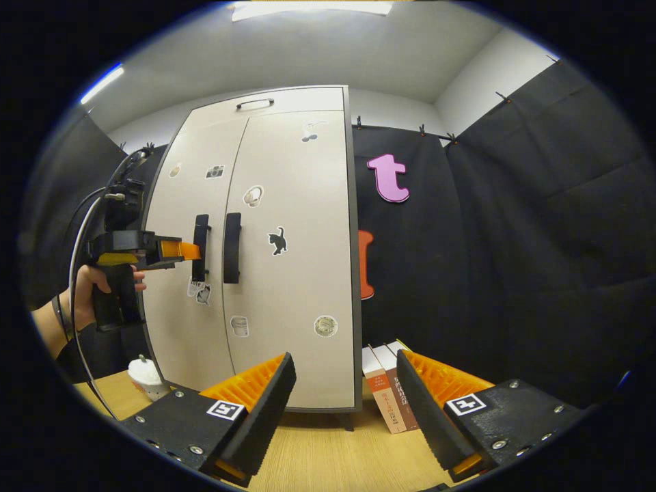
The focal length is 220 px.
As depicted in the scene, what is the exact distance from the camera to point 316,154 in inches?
17.58

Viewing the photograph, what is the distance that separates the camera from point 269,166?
0.444 meters

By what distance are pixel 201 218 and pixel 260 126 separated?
0.316 m

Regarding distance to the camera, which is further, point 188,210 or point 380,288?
point 380,288

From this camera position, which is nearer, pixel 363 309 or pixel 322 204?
pixel 322 204

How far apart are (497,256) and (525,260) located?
0.445 feet

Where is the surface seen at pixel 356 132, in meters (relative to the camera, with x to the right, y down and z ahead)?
(0.135, -0.652, 0.968)

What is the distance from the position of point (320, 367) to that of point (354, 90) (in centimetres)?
238.6

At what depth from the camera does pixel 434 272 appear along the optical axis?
82.8 cm

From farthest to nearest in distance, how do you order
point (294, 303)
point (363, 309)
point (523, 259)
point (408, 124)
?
point (408, 124), point (363, 309), point (523, 259), point (294, 303)

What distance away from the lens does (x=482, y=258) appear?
74.8cm

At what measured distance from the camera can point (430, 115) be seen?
1602 mm

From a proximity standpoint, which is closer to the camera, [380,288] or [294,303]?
[294,303]

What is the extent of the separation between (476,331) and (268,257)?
0.882 meters

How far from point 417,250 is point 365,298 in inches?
12.33

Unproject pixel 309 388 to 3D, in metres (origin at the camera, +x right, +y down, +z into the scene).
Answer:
(-0.043, 0.337, 0.367)

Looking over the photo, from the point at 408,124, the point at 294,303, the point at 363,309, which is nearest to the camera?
the point at 294,303

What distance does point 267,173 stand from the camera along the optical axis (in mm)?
441

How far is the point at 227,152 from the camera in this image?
46.3 cm

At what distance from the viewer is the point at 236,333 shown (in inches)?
15.33

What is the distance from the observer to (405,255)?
33.97 inches

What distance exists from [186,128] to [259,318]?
2.191ft

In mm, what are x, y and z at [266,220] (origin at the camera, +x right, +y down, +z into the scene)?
(-122, -58, 421)
